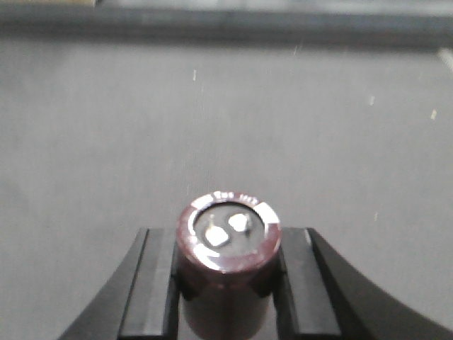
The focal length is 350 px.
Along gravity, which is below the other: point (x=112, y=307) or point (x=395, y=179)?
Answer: point (x=395, y=179)
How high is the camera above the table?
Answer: about 35.5 cm
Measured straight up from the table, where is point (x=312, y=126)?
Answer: about 0.0 cm
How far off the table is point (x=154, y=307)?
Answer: about 27.5 cm
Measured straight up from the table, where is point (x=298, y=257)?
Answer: about 26.8 cm
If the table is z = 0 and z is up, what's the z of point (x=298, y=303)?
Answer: about 27.4 cm
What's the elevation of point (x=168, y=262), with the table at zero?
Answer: about 26.8 cm
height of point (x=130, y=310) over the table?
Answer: about 27.7 cm
